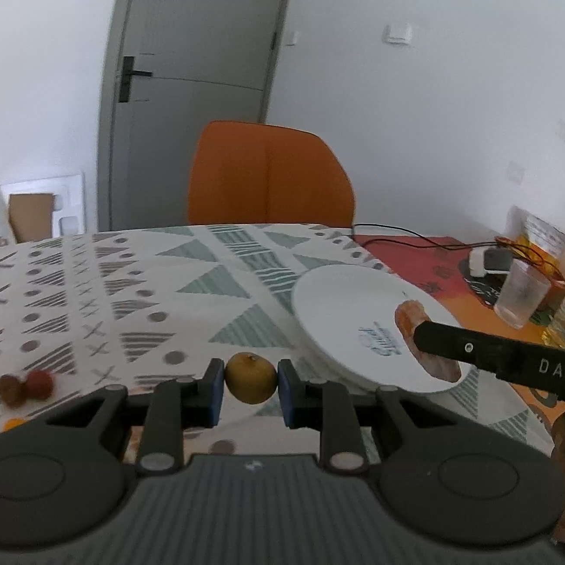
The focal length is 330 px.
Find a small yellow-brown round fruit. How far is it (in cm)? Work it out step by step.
Pixel: (250, 375)
Edge pixels: (226, 366), (274, 390)
Size in pixels = sqrt((274 - 226)^2 + (390 - 366)^2) = 54 px
Real size ≈ 2.3 cm
Distance from the camera = focal length * real size / size in pixels = 330 * 2.3 / 54 = 14.1 cm
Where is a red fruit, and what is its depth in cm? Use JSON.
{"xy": [39, 381], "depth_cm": 19.8}
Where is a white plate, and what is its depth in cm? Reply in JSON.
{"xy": [343, 307], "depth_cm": 35.7}
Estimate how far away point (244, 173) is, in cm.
74.2
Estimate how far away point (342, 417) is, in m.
0.080
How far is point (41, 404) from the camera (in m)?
0.196
